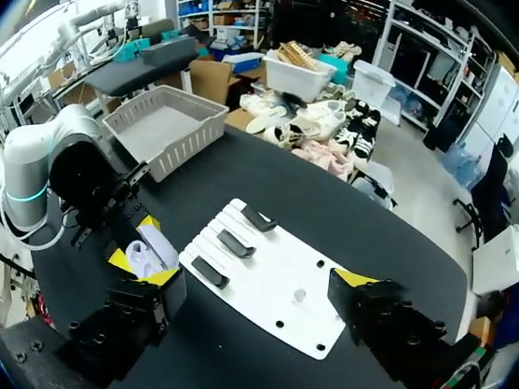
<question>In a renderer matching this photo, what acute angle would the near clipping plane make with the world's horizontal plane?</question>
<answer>35°</answer>
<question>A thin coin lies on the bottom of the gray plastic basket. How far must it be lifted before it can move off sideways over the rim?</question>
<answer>8.0 cm</answer>
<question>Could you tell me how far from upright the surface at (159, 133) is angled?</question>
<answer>90°</answer>
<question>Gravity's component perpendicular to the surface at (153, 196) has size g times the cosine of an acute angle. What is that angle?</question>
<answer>0°</answer>
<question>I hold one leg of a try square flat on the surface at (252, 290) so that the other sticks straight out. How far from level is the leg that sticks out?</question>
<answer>89°</answer>
